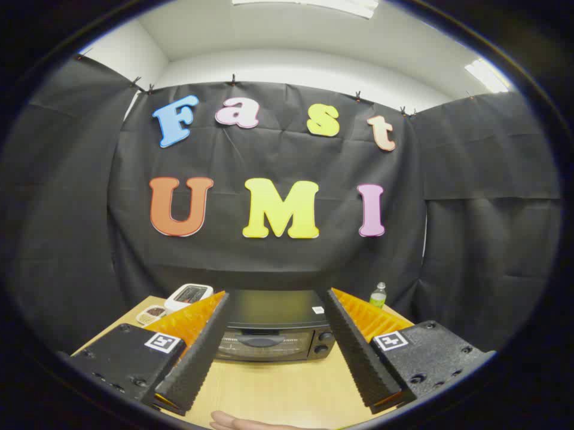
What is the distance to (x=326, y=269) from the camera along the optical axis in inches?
31.78

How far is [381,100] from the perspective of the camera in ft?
3.465

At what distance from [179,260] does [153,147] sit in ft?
2.103

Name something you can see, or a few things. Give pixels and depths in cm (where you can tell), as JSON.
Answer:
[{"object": "white tray", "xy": [189, 295], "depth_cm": 51.1}, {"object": "small green bottle", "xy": [378, 295], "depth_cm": 56.0}, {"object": "smaller tray", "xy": [152, 313], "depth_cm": 49.9}, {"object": "wooden table", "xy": [279, 388]}, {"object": "black toaster oven", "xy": [270, 331], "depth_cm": 33.8}]

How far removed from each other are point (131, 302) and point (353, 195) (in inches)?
48.61

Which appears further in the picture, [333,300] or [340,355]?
[340,355]

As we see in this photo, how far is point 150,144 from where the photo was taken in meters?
0.745

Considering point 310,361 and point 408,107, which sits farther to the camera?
point 408,107

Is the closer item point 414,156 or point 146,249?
point 146,249

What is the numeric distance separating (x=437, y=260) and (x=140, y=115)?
1.892 metres

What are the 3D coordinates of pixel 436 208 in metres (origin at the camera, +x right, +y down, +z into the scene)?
(0.847, -0.056, 0.871)

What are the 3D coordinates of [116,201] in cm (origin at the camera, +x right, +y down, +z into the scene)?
(-78.5, -8.4, 64.9)

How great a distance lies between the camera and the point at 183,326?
0.262ft

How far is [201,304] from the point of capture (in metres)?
0.112

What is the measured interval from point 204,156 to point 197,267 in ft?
1.825

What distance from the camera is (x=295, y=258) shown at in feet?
2.593

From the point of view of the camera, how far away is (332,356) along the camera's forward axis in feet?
1.319

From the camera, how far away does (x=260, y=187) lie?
2.691 ft
